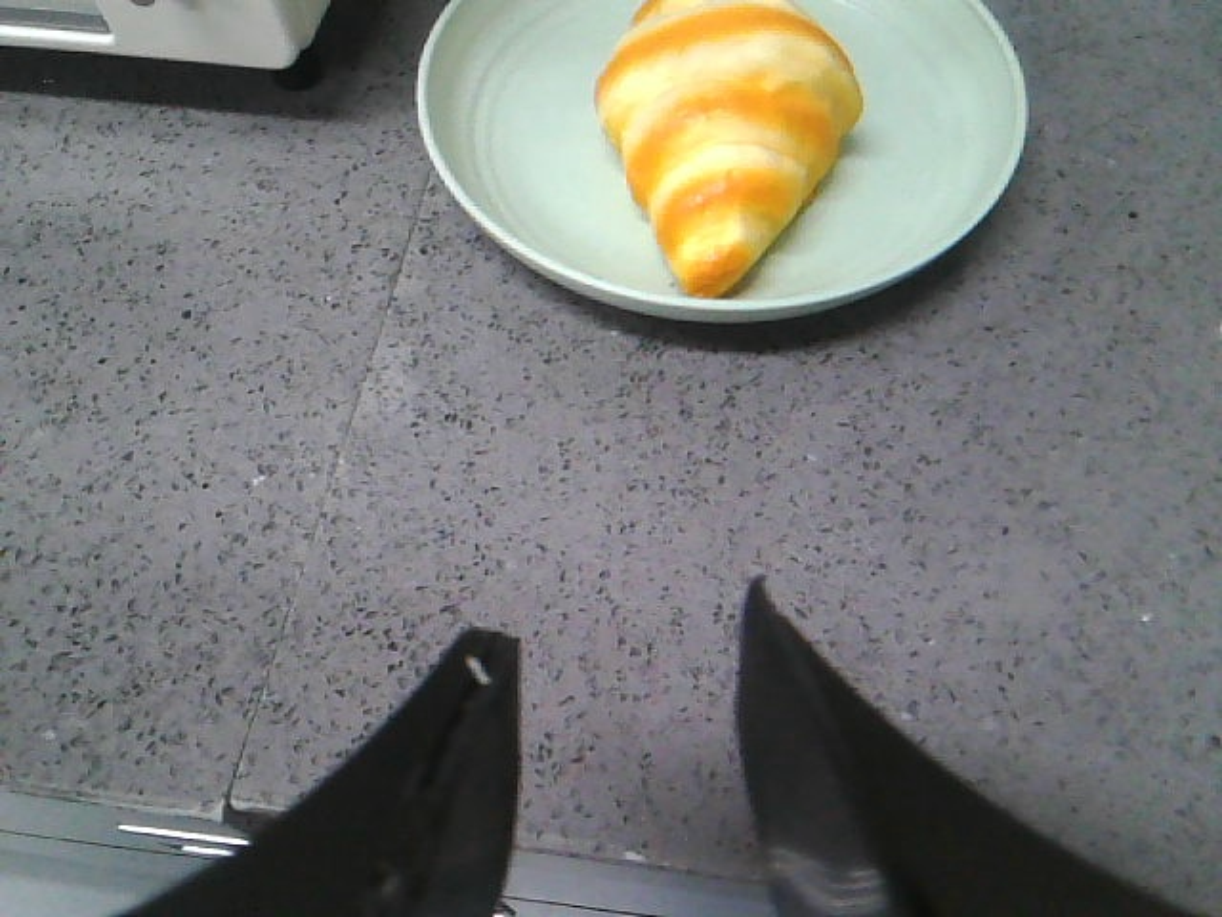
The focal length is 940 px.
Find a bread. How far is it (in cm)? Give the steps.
Location: (728, 100)
Endpoints: (617, 44), (805, 203)
Apparent size = √((805 - 617)² + (203 - 44)²) = 246 px
Physical size ≈ 7.8 cm
Depth = focal length · physical size / apparent size = 940 · 7.8 / 246 = 29.8 cm
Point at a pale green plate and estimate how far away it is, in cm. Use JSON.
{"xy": [516, 142], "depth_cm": 32.7}
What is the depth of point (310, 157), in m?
0.332
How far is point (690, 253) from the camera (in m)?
0.277
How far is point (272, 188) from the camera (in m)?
0.325
